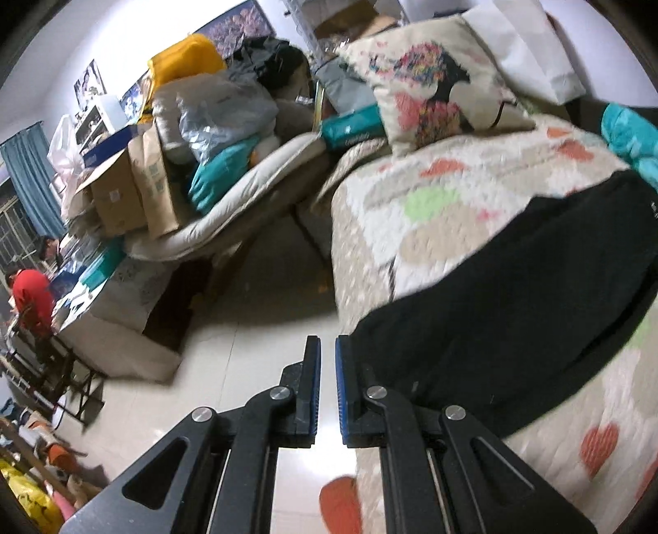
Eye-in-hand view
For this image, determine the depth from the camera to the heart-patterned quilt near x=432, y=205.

33.5 cm

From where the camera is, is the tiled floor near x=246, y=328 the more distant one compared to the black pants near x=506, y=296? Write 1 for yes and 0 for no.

1

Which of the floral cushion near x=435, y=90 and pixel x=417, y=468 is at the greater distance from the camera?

the floral cushion near x=435, y=90

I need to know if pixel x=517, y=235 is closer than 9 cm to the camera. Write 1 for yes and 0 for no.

0

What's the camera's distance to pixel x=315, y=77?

70.9 cm

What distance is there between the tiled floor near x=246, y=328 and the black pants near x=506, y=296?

82.1 cm

